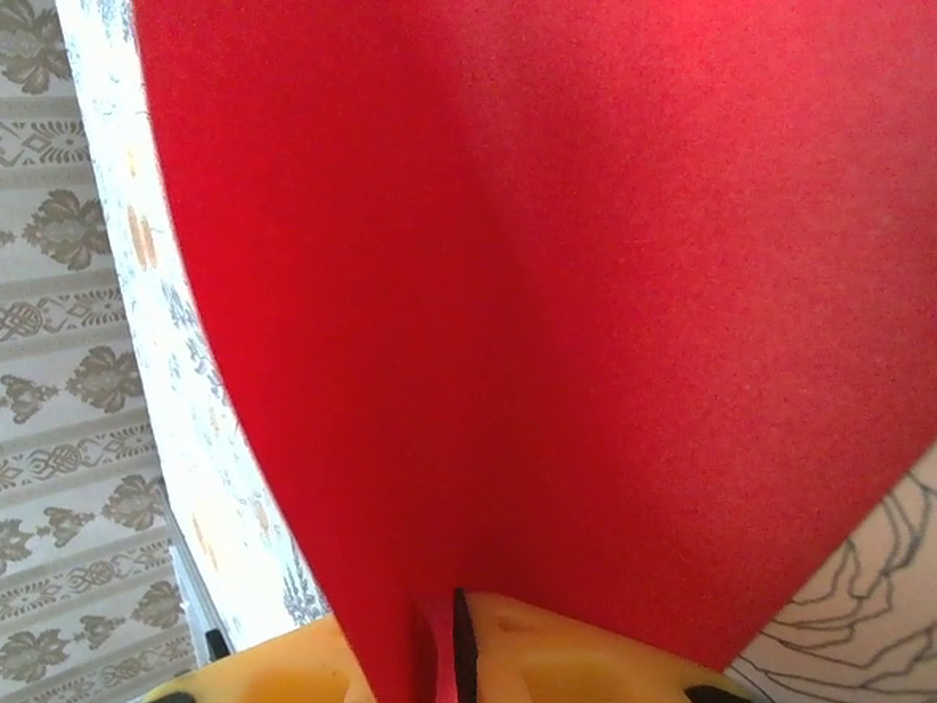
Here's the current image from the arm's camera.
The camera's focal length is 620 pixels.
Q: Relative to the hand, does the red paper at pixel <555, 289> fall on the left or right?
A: Right!
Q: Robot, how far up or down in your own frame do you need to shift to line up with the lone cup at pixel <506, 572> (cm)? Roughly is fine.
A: I can't answer that: there isn't a lone cup in the photo.
